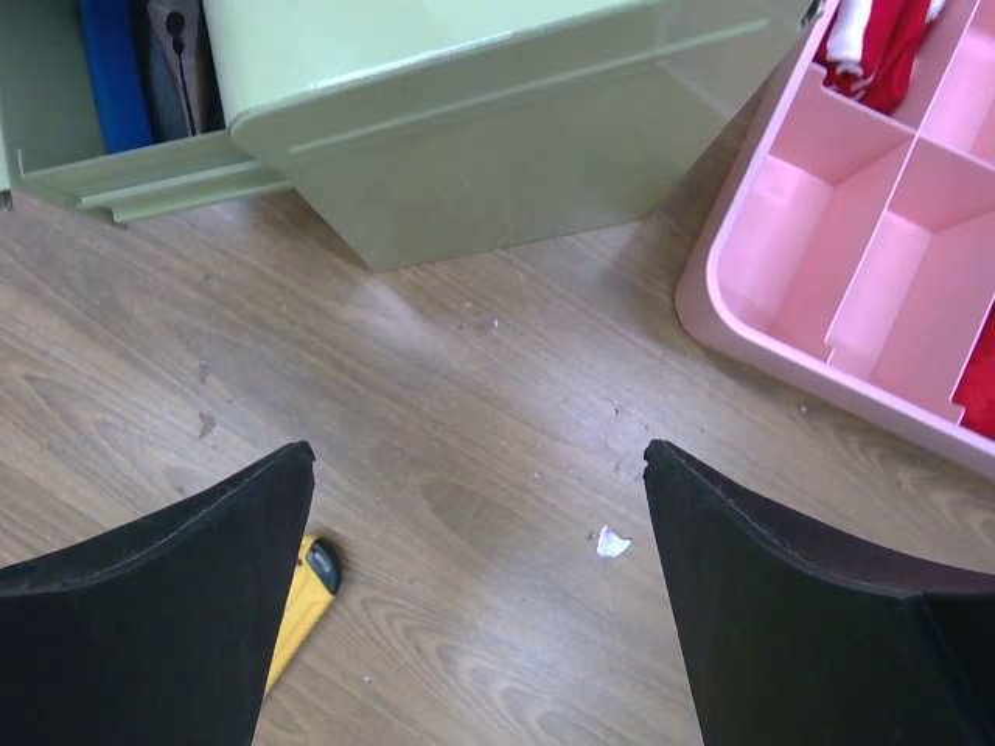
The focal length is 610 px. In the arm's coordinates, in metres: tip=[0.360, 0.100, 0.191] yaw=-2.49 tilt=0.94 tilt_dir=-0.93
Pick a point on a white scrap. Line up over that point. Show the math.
White scrap: at (613, 544)
Spot straight below the gripper: (488, 436)
Gap right in the image ≈ 0.065 m
Gap up in the image ≈ -0.058 m
Image right, in the arm's axes = (cos(yaw), sin(yaw)) = (cos(-2.49), sin(-2.49)) = (-0.795, -0.606)
Image up, in the arm's axes = (-sin(yaw), cos(yaw)) = (0.606, -0.795)
Move = gap right * image right + gap up * image up = 0.065 * (-0.795, -0.606) + (-0.058) * (0.606, -0.795) = (-0.087, 0.007) m
Target = tip + move = (0.360, 0.100) + (-0.087, 0.007) = (0.273, 0.107) m
Distance to move = sqrt((-0.087)^2 + 0.007^2) = 0.087 m
Lined up already (within 0.02 m)? 0.087 >= 0.02, so no
